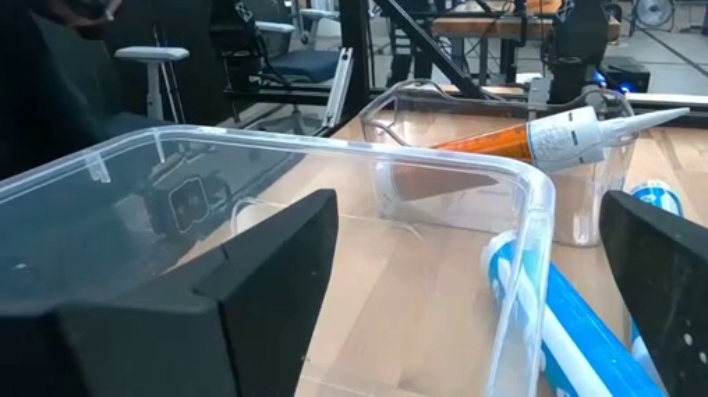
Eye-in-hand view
end effector lateral offset to the blue tube at (591, 368) = 8.0 cm to the right.
Image-frame vertical shift to point the gripper at the blue tube at (591, 368) = Down.
camera range to the blue tube at (591, 368) = 24.1 cm.
